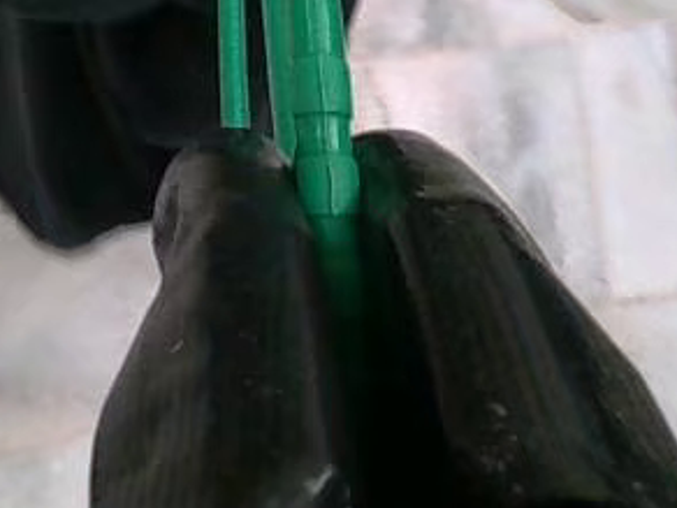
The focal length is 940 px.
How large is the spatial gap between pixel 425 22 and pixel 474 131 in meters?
0.12

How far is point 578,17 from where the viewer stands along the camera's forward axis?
39.10 inches

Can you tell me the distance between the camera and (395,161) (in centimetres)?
8.3

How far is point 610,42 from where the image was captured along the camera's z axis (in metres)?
0.99

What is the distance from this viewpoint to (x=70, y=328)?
2.484ft

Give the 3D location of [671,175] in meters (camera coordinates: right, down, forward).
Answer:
(0.324, -0.079, 0.964)

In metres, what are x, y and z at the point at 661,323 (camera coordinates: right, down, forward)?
(0.297, 0.063, 0.917)

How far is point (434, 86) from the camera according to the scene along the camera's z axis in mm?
929

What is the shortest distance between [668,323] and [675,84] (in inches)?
9.97

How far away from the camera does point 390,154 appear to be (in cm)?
8.4

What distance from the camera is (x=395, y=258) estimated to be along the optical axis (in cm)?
7.3

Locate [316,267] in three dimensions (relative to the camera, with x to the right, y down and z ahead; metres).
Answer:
(-0.002, 0.001, 0.070)

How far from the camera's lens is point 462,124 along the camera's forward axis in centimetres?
92.6

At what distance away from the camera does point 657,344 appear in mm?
910

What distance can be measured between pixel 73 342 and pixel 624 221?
53.3 centimetres
